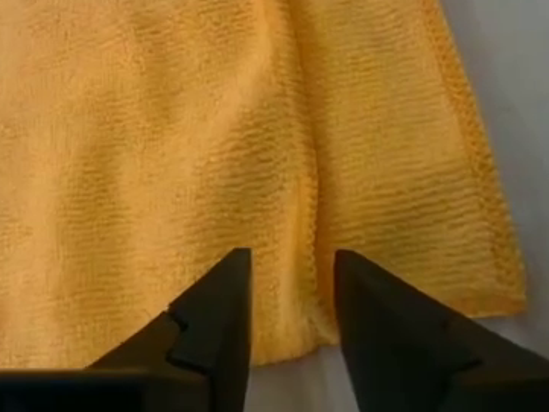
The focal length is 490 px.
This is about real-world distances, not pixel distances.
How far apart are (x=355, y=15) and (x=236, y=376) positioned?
9.3 centimetres

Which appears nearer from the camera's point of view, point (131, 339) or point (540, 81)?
point (131, 339)

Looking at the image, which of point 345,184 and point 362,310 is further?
point 345,184

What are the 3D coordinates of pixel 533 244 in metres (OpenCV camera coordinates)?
(0.057, 0.008, 0.112)

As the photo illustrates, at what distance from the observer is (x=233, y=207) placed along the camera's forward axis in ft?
0.405

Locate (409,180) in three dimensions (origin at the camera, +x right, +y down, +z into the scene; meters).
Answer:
(0.031, -0.006, 0.115)

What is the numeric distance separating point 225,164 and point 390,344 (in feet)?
0.215

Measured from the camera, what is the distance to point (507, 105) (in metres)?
0.118

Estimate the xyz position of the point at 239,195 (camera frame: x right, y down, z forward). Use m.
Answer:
(-0.009, -0.003, 0.123)

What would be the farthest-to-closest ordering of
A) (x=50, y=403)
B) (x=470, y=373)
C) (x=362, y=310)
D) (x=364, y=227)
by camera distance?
1. (x=364, y=227)
2. (x=362, y=310)
3. (x=470, y=373)
4. (x=50, y=403)

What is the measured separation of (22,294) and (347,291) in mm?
96

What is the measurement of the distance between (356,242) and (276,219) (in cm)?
2.0

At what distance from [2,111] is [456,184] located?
5.44 inches

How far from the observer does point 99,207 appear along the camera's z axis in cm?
13.6

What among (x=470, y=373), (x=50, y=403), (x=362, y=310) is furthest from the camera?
(x=362, y=310)

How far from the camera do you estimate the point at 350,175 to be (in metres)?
0.118

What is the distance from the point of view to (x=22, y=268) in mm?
139

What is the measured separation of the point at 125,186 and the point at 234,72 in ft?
0.142

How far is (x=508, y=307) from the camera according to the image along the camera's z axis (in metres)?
0.108

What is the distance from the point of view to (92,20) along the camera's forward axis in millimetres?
150

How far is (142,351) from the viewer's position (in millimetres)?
62

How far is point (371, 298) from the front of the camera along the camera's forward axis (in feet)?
0.271

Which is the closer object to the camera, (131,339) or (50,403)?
(50,403)
